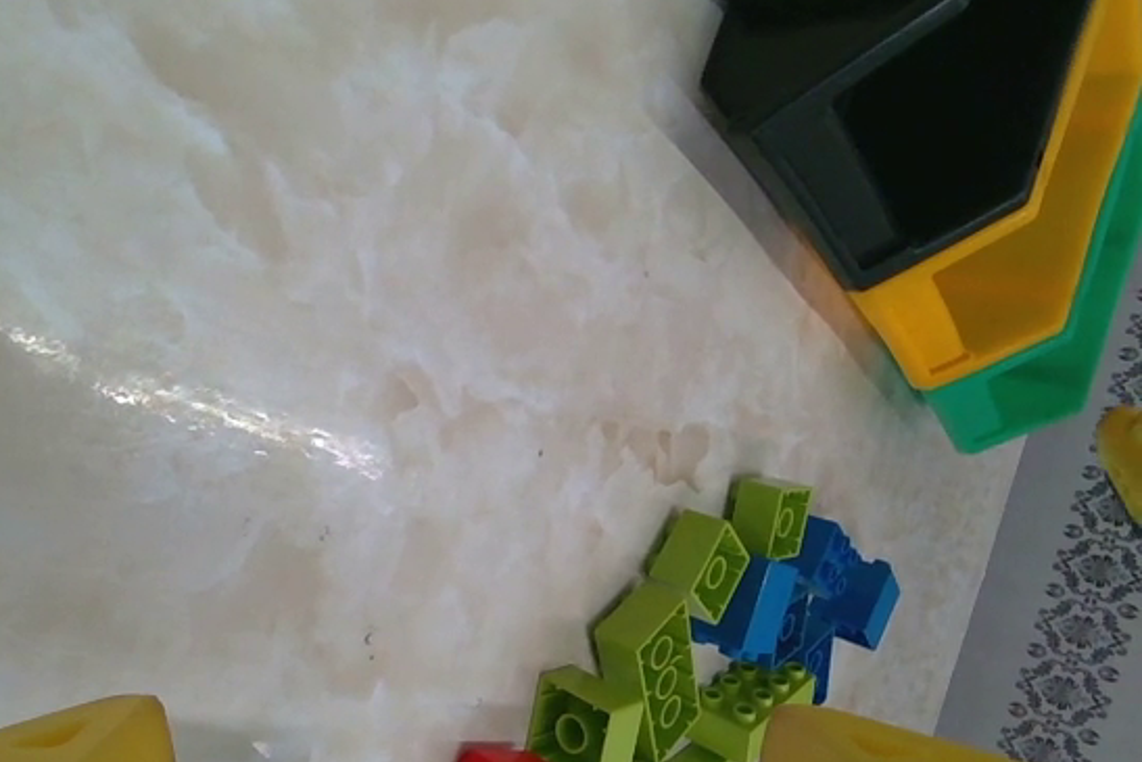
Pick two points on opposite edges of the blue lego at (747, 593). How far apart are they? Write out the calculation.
True size ≈ 4.2 cm
Edges: (726, 654), (761, 558)
Size in pixels = sqrt((761 - 726)^2 + (654 - 558)^2) = 102 px
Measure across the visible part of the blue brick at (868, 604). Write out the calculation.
True size ≈ 4.4 cm
Edges: (838, 635), (894, 579)
Size in pixels = sqrt((894 - 838)^2 + (635 - 579)^2) = 79 px
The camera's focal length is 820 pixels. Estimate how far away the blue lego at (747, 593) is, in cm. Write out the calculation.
Distance from the camera = focal length * true size / size in pixels = 820 * 4.2 / 102 = 33.8 cm
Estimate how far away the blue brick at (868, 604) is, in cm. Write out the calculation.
Distance from the camera = focal length * true size / size in pixels = 820 * 4.4 / 79 = 45.7 cm
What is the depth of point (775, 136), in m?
0.25
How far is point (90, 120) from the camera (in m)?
0.15
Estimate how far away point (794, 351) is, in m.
0.37
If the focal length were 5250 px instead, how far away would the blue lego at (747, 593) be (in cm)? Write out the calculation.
Distance from the camera = focal length * true size / size in pixels = 5250 * 4.2 / 102 = 216.2 cm
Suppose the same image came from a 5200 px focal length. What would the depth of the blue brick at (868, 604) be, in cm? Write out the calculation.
Distance from the camera = focal length * true size / size in pixels = 5200 * 4.4 / 79 = 289.6 cm
